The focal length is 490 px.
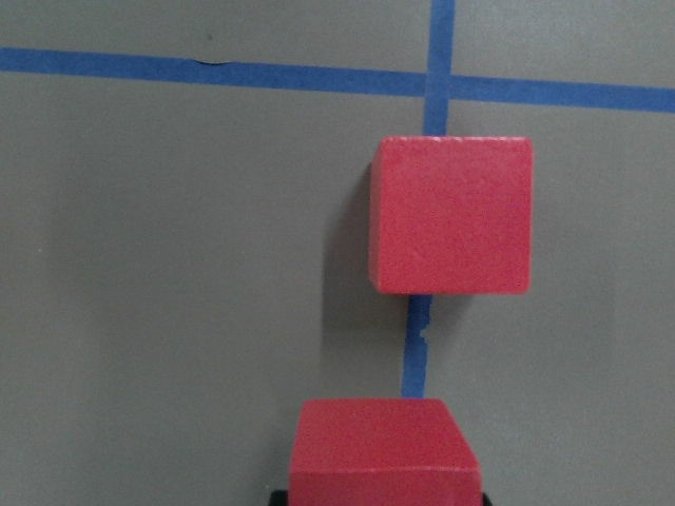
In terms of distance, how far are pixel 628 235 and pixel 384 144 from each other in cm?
12.0

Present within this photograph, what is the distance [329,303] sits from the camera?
20.9 centimetres

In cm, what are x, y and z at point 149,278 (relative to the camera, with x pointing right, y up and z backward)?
(-8.2, -1.2, -21.1)

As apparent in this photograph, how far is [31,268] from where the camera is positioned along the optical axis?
0.698 feet

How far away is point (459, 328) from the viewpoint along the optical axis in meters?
0.207

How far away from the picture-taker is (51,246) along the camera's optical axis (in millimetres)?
212

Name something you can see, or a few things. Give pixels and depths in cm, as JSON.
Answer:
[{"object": "placed block", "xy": [450, 214], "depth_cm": 15.8}]

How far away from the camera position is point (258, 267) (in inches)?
8.23

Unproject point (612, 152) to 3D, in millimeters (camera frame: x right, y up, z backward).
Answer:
(114, 41, -202)

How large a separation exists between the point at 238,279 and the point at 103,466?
0.104 meters

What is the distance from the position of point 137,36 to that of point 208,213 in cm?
8.1

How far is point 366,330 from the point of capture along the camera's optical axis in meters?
0.209

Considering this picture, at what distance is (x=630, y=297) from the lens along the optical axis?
205 mm

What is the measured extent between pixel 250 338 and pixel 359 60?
12.7cm

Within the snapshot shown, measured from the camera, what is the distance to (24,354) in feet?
0.704
